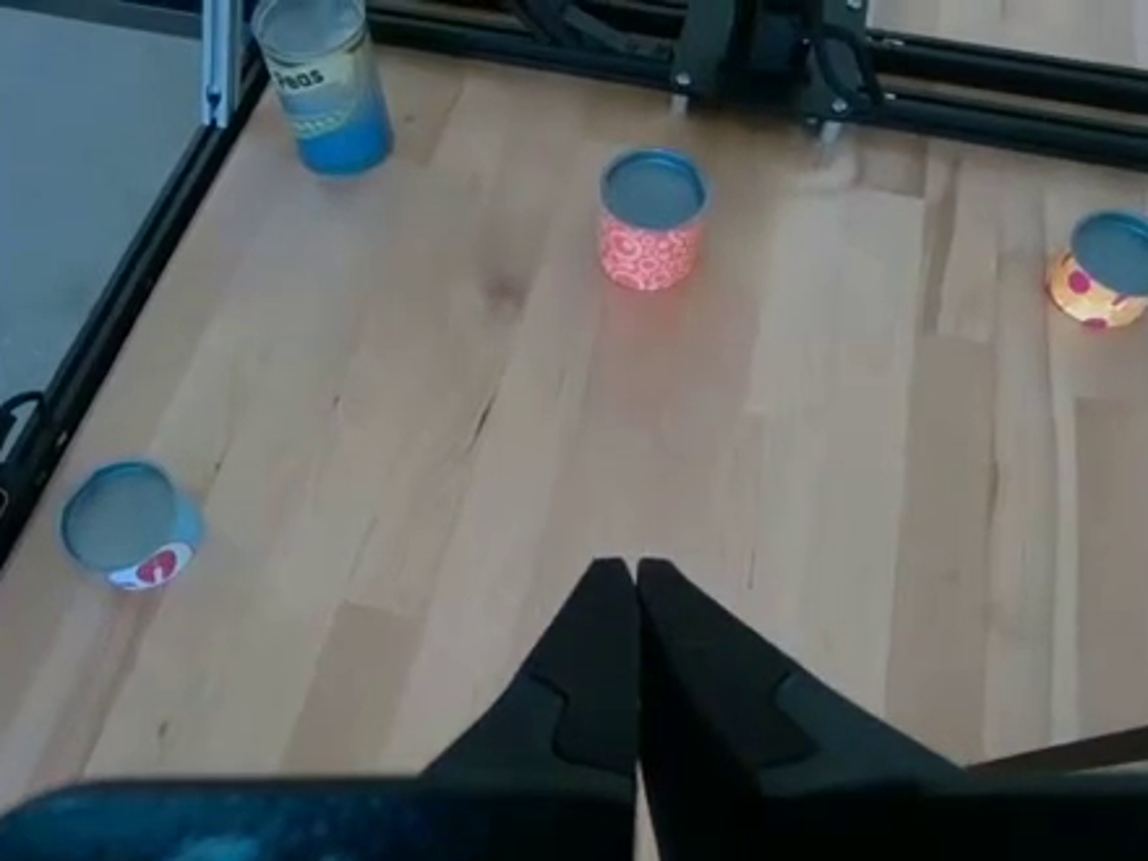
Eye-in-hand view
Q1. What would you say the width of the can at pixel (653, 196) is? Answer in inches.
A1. 2.3

